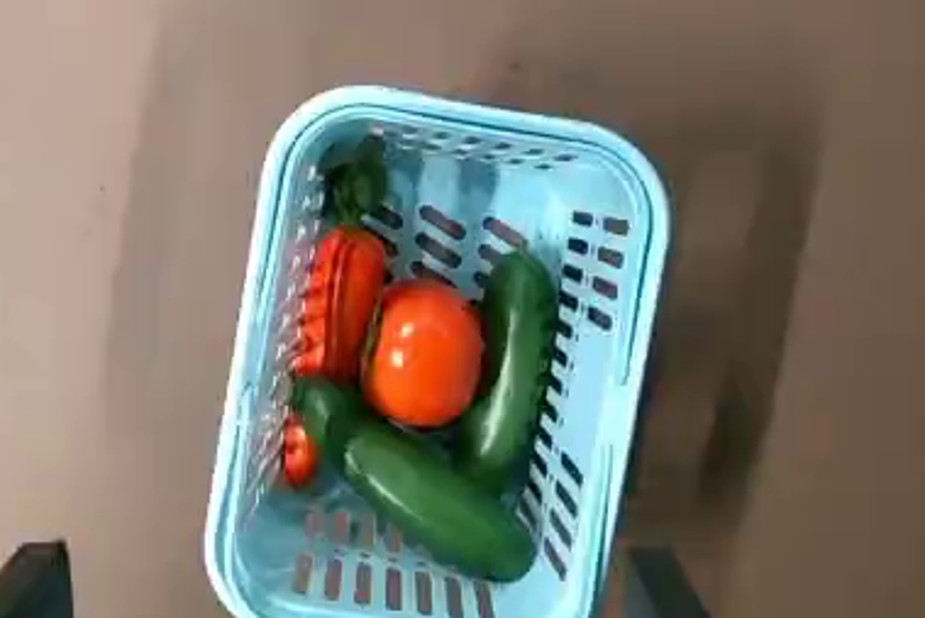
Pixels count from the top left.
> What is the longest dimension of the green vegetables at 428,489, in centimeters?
Estimated 16.6 cm.
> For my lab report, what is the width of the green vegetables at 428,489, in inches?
1.8 in
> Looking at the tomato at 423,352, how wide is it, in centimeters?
6.5 cm
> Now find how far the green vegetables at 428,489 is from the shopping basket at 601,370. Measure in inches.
4.8 in
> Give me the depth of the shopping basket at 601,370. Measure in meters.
About 0.491 m.
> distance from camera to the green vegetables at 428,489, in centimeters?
Around 53.2 cm.
